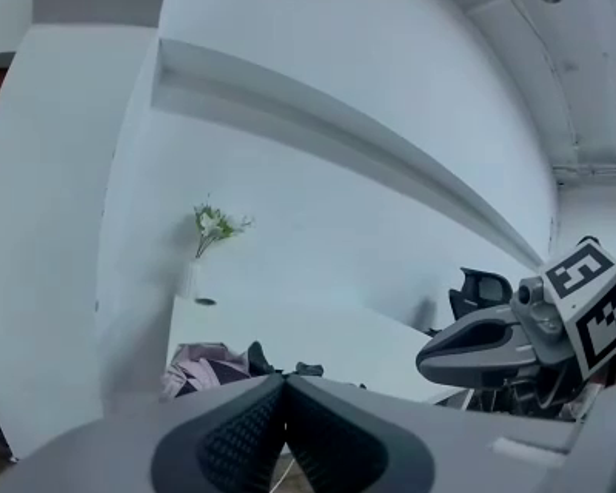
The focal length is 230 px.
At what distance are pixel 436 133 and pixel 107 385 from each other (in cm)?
159.1

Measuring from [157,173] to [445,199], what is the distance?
1.450 meters

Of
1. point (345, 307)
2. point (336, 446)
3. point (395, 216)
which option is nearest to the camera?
point (336, 446)

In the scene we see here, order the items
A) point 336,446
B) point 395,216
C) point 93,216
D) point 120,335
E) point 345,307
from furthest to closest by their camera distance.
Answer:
1. point 395,216
2. point 345,307
3. point 120,335
4. point 93,216
5. point 336,446

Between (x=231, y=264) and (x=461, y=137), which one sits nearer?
(x=231, y=264)

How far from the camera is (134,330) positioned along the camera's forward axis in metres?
0.596

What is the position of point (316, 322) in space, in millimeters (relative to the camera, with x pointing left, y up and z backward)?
(-28, -232, -685)

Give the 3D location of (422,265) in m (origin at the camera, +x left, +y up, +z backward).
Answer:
(-0.637, -0.101, -1.236)

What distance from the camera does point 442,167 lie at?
1.027 m

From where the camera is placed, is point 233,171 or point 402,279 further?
point 402,279

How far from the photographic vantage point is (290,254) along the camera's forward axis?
2.759ft

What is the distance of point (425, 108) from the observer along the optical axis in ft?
3.069

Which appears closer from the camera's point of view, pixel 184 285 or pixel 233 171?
pixel 184 285

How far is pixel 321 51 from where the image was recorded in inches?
26.12

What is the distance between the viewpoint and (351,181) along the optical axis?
3.105ft

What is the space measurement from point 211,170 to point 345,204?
0.528 m

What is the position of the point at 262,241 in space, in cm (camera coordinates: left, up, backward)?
(15.6, 1.9, -78.6)

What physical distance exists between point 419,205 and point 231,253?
977 millimetres

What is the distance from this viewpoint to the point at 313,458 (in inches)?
2.94

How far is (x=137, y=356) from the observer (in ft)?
1.970

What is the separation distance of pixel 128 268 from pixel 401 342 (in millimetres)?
850

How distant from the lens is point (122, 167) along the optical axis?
1.553 ft

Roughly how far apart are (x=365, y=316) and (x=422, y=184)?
0.775 m
